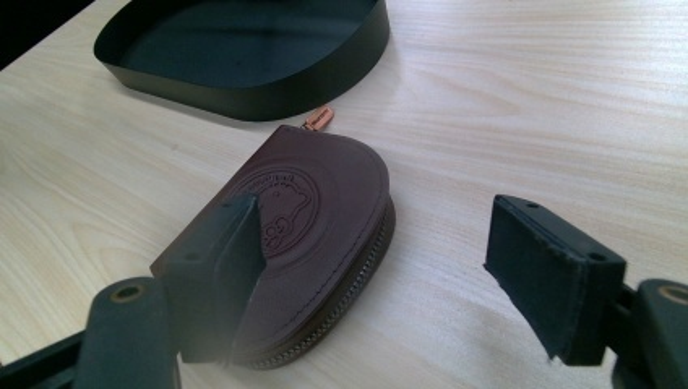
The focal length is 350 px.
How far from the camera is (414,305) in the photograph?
0.476 ft

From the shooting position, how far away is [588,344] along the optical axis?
70 mm

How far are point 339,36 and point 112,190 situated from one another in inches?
7.73

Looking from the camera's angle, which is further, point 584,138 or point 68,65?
point 68,65

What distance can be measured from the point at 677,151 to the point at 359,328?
15.5cm

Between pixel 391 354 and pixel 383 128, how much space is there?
0.121m

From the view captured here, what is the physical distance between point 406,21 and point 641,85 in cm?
15.0

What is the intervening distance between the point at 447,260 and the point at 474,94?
0.333 ft

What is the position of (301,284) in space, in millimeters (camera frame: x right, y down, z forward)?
(-16, 35, 135)

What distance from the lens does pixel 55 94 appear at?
0.361 meters

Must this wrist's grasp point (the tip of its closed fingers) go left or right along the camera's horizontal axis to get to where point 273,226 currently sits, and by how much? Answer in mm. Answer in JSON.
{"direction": "left", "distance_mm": 39}

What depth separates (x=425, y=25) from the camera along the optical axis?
0.247 meters

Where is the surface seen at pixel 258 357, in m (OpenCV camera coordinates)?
(-0.031, 0.060, 0.128)

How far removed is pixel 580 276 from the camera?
6.6 cm

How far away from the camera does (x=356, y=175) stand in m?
0.157

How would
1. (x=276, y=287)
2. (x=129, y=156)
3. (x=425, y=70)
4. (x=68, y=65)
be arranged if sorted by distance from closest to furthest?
(x=276, y=287) < (x=425, y=70) < (x=129, y=156) < (x=68, y=65)

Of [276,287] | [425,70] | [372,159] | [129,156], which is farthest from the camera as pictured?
[129,156]

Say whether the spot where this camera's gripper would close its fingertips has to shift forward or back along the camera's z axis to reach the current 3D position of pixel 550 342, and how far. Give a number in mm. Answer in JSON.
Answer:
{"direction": "back", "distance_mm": 36}

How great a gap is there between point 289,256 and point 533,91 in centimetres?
15.5

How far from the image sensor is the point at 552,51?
0.200 metres

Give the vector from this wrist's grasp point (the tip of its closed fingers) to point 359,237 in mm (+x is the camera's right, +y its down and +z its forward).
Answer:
(-3, 11, 27)

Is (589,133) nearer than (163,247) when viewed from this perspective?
Yes

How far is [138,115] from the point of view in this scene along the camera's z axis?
288 mm

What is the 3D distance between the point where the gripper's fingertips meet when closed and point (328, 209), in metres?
0.041

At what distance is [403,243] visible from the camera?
161 millimetres

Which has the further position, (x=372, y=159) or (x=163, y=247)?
(x=163, y=247)

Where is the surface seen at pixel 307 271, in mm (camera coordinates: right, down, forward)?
(-14, 30, 137)
